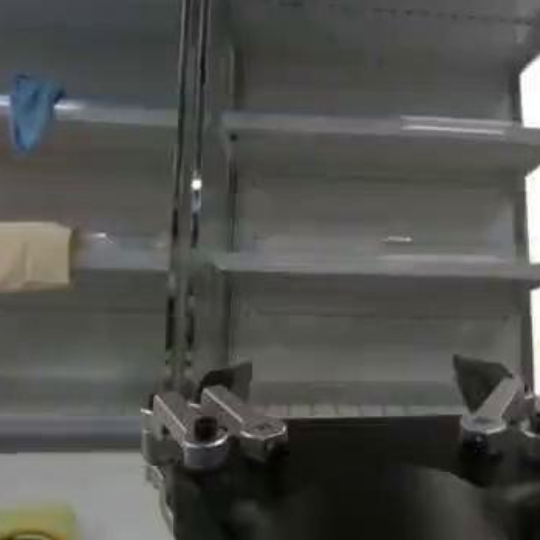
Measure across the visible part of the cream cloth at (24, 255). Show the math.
True size: about 15.5 cm
Opposite edges: (24, 222), (24, 291)
Size in the image = 291 - 222 = 69 px
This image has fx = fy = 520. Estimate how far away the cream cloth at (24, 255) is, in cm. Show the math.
Distance from the camera = focal length * true size / size in the image = 520 * 15.5 / 69 = 116.8 cm
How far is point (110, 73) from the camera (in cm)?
159.5
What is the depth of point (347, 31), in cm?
149.1
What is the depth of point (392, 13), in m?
1.401
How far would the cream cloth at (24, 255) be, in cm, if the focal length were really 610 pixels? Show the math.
Distance from the camera = focal length * true size / size in the image = 610 * 15.5 / 69 = 137.0 cm
